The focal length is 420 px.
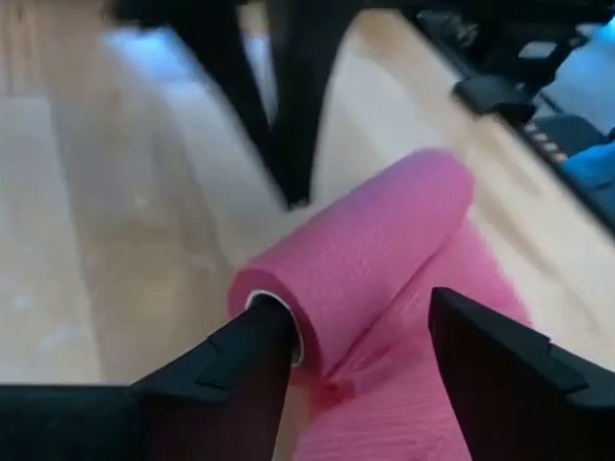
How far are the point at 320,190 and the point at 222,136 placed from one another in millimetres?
55

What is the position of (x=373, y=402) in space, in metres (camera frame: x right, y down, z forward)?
(0.021, 0.054, 0.128)

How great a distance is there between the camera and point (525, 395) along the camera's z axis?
6.1cm

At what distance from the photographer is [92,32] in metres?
0.224

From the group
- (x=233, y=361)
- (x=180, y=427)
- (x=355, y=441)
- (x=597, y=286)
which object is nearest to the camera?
(x=180, y=427)

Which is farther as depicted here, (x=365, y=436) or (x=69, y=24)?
(x=69, y=24)

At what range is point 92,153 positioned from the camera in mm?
171

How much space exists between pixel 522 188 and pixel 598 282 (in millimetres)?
61

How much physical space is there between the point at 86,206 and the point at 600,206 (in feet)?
0.853

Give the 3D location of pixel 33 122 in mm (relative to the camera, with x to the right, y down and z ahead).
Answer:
(-114, -45, 173)

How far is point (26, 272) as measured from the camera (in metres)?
0.132

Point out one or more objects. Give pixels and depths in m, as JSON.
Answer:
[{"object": "roll", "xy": [373, 243], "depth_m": 0.130}]

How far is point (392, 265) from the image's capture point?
0.132m

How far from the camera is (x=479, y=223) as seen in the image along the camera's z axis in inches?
7.83

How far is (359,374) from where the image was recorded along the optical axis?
0.420 ft

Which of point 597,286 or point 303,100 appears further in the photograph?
point 597,286

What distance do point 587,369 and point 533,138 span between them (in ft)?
0.775

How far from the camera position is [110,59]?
0.213m
